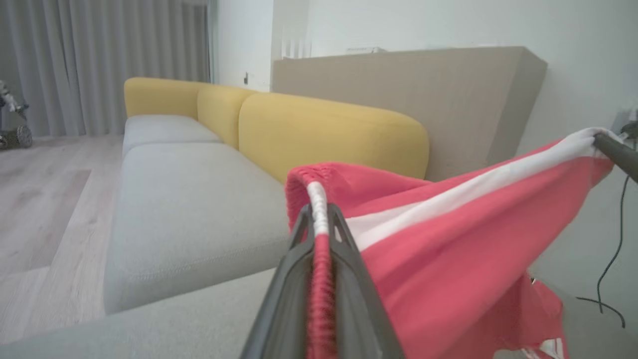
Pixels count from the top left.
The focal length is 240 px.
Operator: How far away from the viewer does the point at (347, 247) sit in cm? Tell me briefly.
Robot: Roughly 7.9 cm from the viewpoint.
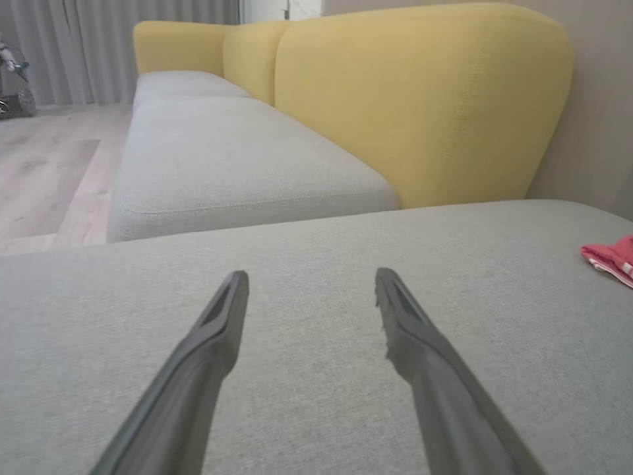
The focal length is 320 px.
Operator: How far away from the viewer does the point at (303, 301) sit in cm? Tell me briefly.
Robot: Roughly 27.9 cm from the viewpoint.
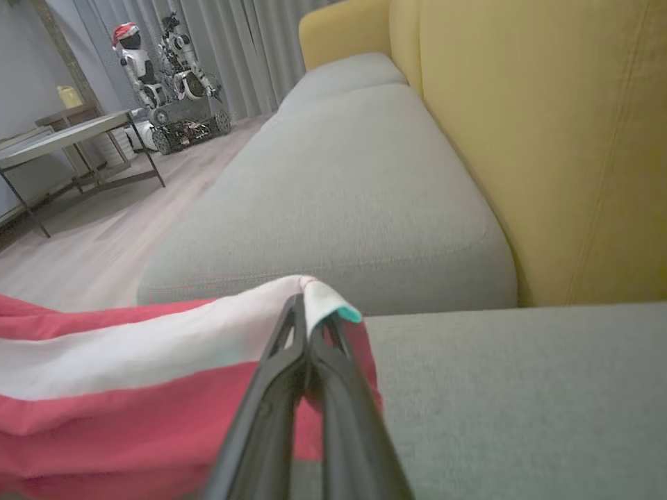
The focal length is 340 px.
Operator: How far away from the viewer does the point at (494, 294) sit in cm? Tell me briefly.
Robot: Roughly 44.1 cm from the viewpoint.
